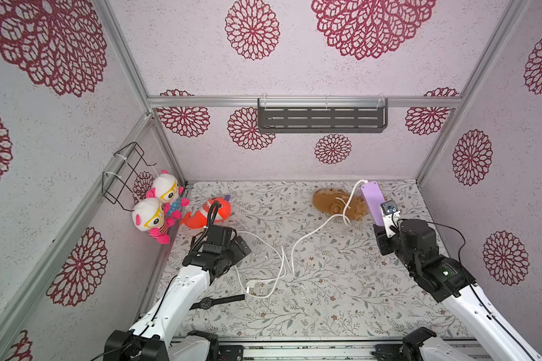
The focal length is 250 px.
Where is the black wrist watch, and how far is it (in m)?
(207, 302), 0.861 m
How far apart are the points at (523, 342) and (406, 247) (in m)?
0.235
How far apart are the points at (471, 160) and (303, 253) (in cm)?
72.8
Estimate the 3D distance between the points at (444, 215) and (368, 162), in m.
0.416
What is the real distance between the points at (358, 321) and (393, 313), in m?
0.125
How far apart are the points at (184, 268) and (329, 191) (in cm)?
68.2
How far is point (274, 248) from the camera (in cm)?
100.2
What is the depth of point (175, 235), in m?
1.056
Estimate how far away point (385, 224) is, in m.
0.646
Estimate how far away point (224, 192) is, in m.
1.207
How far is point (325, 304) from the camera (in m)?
0.866
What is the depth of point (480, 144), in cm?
89.2
